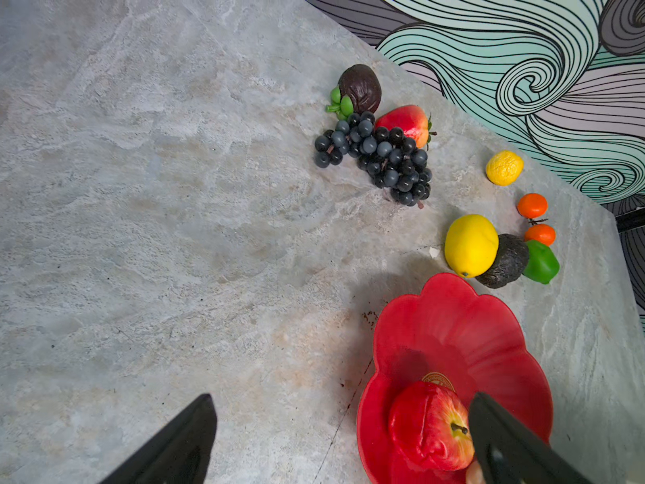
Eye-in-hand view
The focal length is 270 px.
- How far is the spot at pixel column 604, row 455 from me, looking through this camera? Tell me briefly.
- About 14.4 inches.
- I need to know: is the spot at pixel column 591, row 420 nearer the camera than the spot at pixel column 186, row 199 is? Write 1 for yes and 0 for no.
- 0
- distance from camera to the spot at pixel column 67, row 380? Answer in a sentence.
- I'd estimate 8.0 inches.
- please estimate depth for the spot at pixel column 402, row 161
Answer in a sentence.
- The depth is 13.1 inches.
